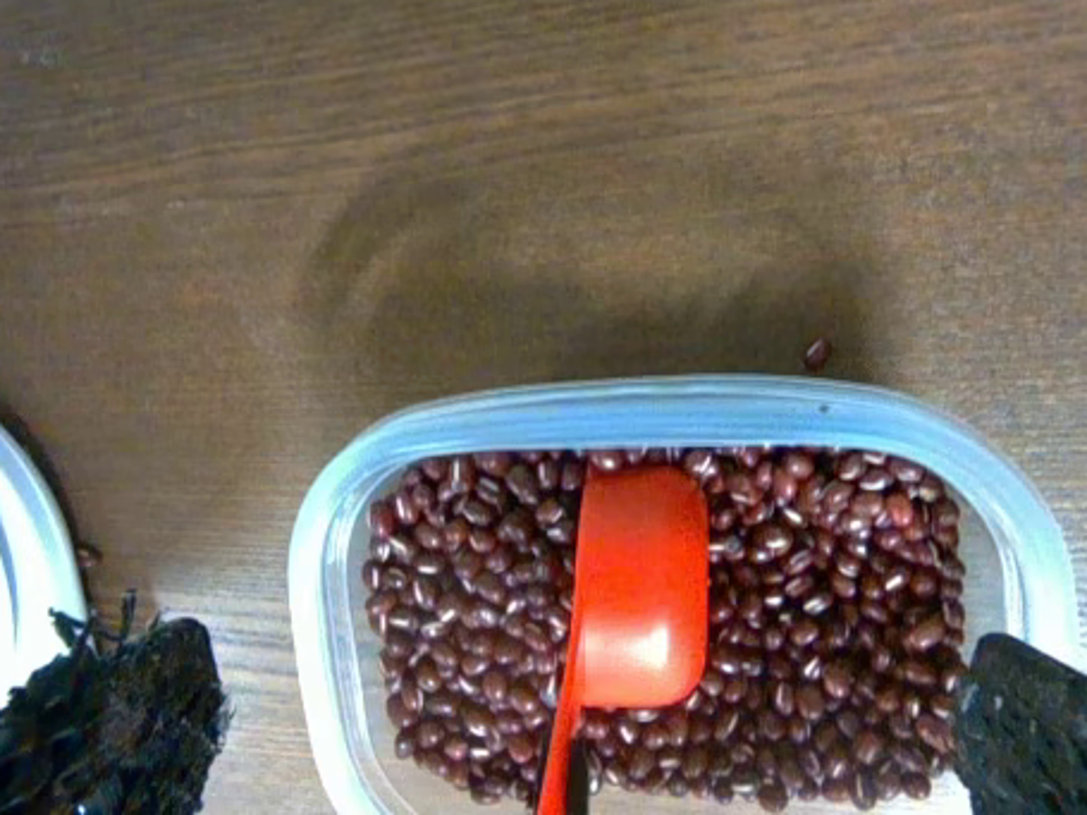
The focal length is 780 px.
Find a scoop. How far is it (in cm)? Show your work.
Pixel: (643, 524)
Edges: (572, 635), (704, 655)
Apparent size = √((704 - 572)² + (655 - 635)²) = 134 px
True size ≈ 2.8 cm
Depth = focal length × true size / apparent size = 780 × 2.8 / 134 = 16.3 cm
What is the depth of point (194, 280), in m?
0.26
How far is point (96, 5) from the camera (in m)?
0.25
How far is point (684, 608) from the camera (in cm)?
15.6
